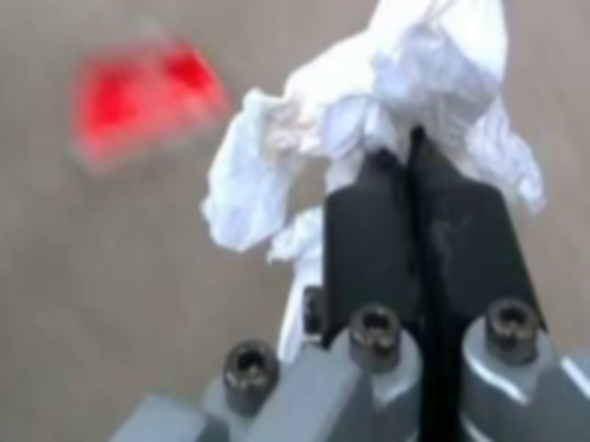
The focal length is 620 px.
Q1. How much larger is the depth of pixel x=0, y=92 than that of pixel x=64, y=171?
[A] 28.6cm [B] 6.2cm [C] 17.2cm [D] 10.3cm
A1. [D]

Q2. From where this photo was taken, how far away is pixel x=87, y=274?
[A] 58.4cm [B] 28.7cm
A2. [A]

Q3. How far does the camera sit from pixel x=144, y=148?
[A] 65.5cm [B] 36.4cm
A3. [A]

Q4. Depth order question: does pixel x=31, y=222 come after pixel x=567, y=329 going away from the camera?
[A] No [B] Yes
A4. [B]

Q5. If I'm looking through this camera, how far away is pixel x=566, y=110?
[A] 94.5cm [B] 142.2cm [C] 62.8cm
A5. [C]

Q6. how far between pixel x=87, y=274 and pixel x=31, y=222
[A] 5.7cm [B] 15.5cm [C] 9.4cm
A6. [C]

